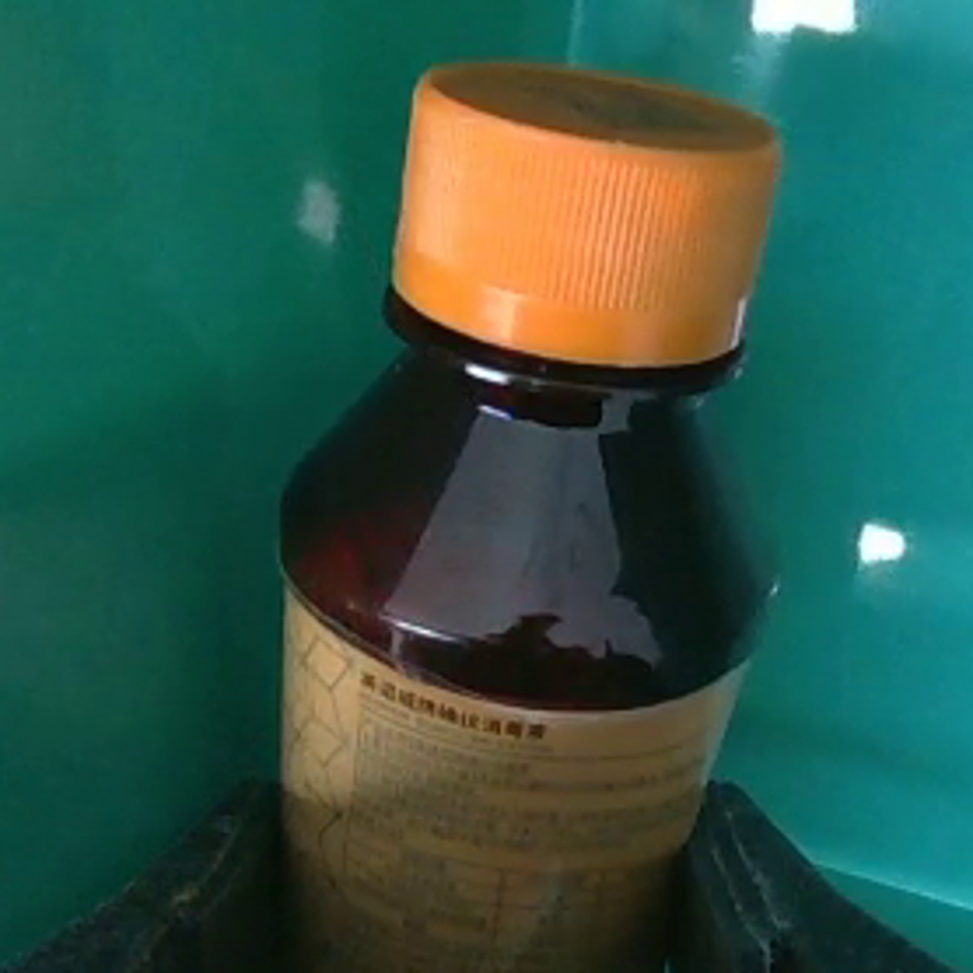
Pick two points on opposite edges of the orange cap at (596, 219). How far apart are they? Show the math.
Real span ≈ 2.7 cm
Endpoints: (402, 184), (760, 249)
Apparent span = √((760 - 402)² + (249 - 184)²) = 364 px
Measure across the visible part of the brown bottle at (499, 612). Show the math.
Real span ≈ 3.8 cm
Endpoints: (287, 609), (756, 616)
Apparent span = √((756 - 287)² + (616 - 609)²) = 469 px
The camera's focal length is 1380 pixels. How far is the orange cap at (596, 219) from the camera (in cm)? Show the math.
Distance = focal length · real span / apparent span = 1380 · 2.7 / 364 = 10.2 cm
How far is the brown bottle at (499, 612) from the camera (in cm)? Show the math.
Distance = focal length · real span / apparent span = 1380 · 3.8 / 469 = 11.2 cm
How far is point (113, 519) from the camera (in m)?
0.118
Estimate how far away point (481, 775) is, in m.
0.109
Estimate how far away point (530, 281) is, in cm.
9.6
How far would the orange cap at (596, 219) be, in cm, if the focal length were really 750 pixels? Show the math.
Distance = focal length · real span / apparent span = 750 · 2.7 / 364 = 5.6 cm
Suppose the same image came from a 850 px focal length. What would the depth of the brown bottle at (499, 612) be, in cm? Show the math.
Distance = focal length · real span / apparent span = 850 · 3.8 / 469 = 6.9 cm
